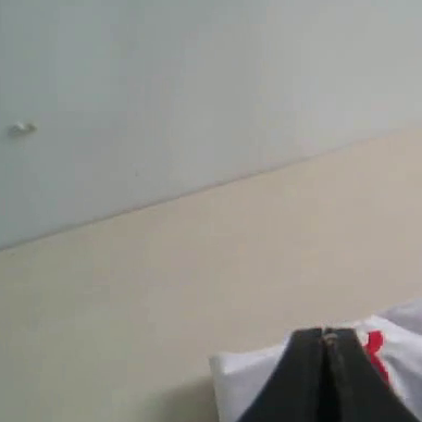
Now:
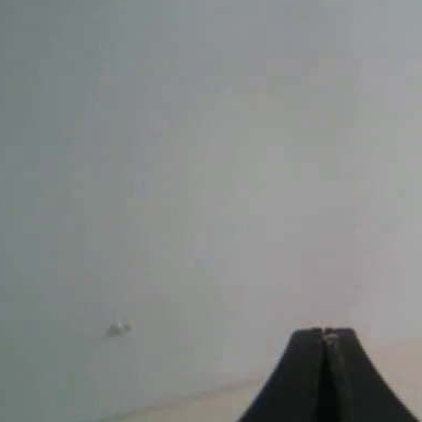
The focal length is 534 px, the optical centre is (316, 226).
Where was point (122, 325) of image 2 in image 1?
[24, 125]
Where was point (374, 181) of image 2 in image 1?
out of view
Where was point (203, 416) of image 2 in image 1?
[152, 228]
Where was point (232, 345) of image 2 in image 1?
[174, 148]
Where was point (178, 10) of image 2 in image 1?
out of view
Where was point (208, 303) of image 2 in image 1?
[133, 97]
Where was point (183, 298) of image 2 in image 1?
[98, 90]
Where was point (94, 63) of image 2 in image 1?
out of view
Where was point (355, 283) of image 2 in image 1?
[314, 66]
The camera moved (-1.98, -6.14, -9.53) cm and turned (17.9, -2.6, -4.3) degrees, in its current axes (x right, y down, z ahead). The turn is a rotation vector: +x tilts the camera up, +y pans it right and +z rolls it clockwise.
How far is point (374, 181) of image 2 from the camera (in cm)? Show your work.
Same point in image 1: out of view, so can't triangulate
Depth by eye ≈ 64.3 cm
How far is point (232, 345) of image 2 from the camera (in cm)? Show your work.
Same point in image 1: (174, 148)
Lens distortion: small
Corrected for the turn = (174, 148) rotated by (-17.9, 2.6, 4.3) degrees = (200, 307)
Disparity in y = 307 - 345 = -38 px
Pixels from centre = 307 - 226 = 81 px
Depth = (focal length · move down - pixels from centre · move ahead) / disparity = (534 · (-6.14) - 81 · (-9.53)) / (-38) = (-3278.76 - (-771.93)) / (-38) = -2506.83 / (-38) = 66.0 cm
